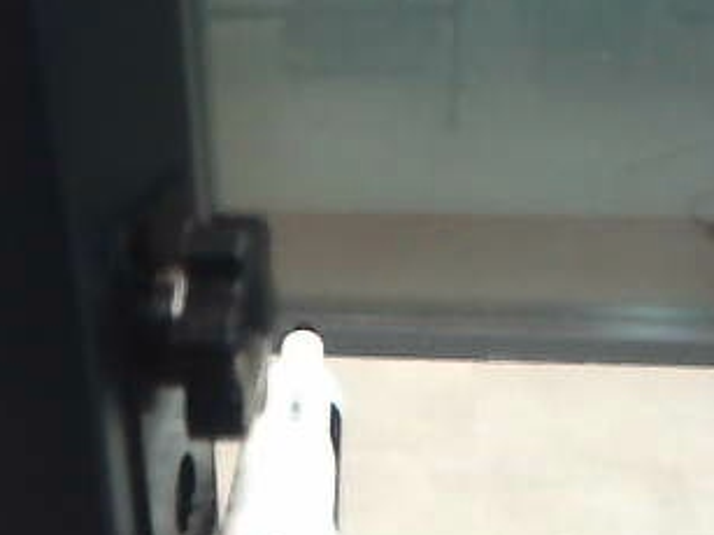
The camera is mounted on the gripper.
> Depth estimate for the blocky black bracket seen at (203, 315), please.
The depth is 9.8 cm.
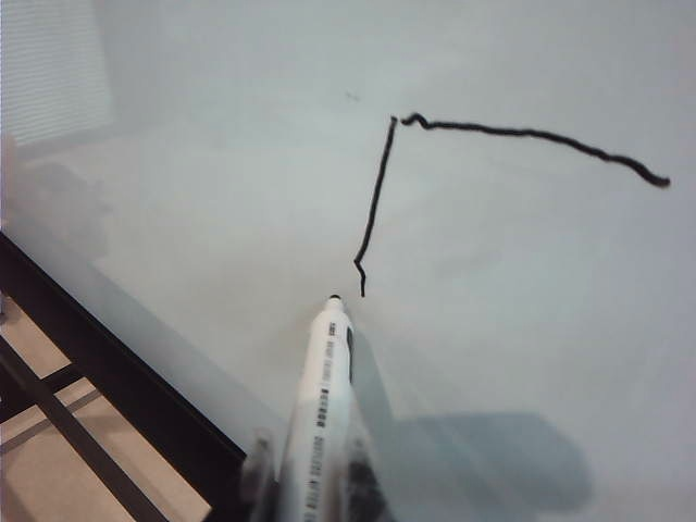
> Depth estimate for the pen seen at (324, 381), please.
The depth is 12.7 cm.
